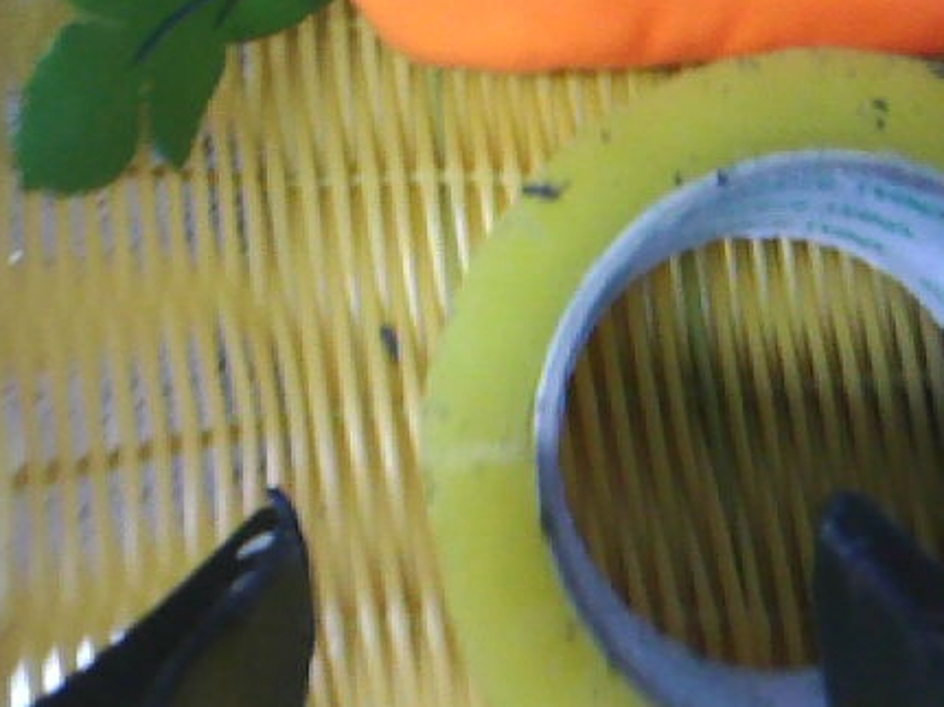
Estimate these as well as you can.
1. With x increasing rightward, is the step dx from the image centre to the yellow tape roll positive?
Yes.
2. Which answer, right or left, is the mistaken side of the gripper where the yellow tape roll sits in the camera view?
Left.
3. If this photo were flipped horizontally, which side would the yellow basket near column 174, row 342 be on, left or right?
Right.
